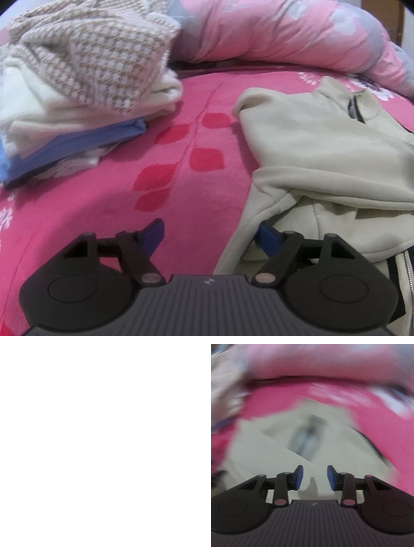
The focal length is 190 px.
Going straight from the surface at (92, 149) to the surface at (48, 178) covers 101 mm.
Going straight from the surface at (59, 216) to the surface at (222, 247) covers 203 mm.
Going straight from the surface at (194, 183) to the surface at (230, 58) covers 336 mm.
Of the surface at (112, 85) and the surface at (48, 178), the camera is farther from the surface at (48, 178).
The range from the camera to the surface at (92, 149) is 242 mm.
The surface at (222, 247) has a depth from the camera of 161 mm.
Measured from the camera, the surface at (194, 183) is 214 mm away.
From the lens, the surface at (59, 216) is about 192 mm away.
